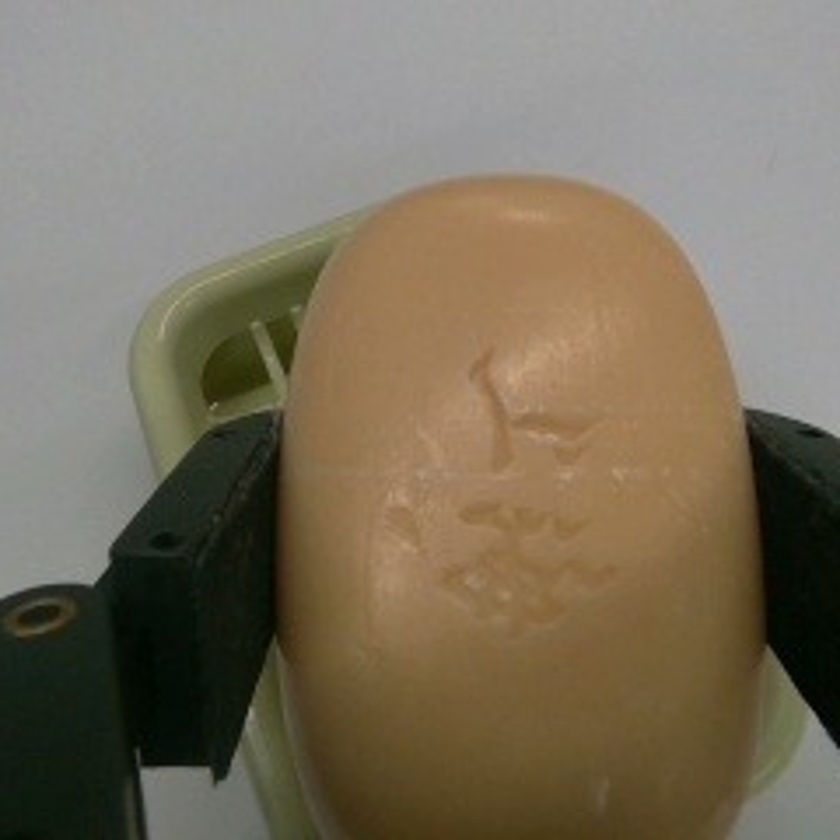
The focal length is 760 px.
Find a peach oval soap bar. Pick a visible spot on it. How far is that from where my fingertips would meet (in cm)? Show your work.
Where the fingertips would meet: pixel (492, 470), depth: about 11.4 cm
Peach oval soap bar: pixel (523, 572), depth: about 7.2 cm
Ahead = object depth - fingertip depth = 7.2 - 11.4 = -4.2 cm
Right of the fingertips: about -0.1 cm
Down from the fingertips: about 0.7 cm
Distance = sqrt(ahead^2 + right^2 + down^2) = sqrt((-4.2)^2 + (-0.1)^2 + 0.7^2) = 4.3 cm
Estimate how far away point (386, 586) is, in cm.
7.3
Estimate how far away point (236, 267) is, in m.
0.145
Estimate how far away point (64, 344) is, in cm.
17.7
